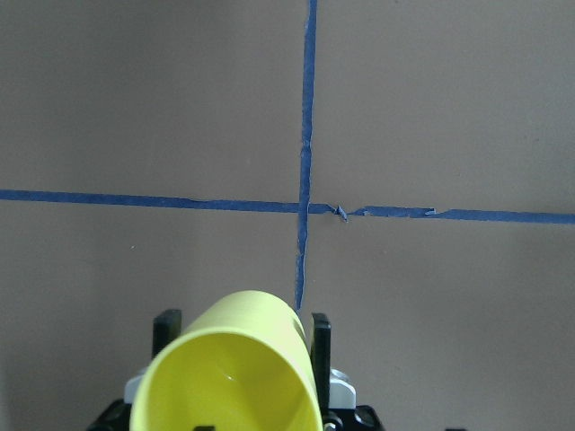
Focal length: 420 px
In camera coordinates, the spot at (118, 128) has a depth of 15 in.
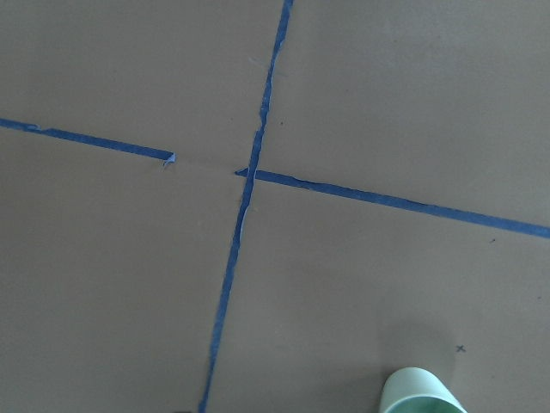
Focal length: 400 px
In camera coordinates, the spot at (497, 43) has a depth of 15 in.
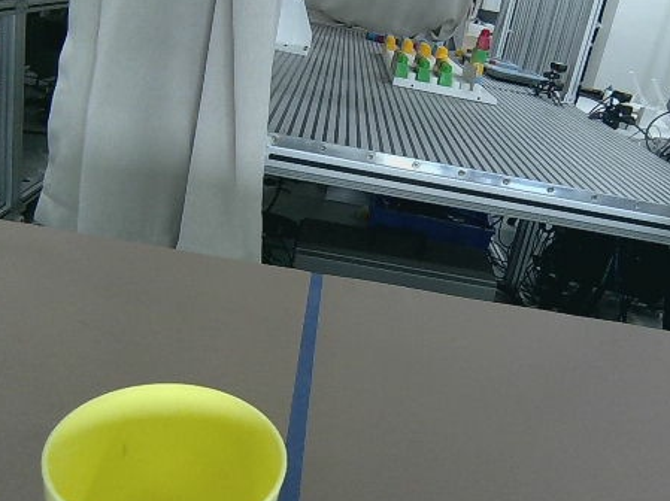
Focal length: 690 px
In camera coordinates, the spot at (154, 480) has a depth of 11 in.
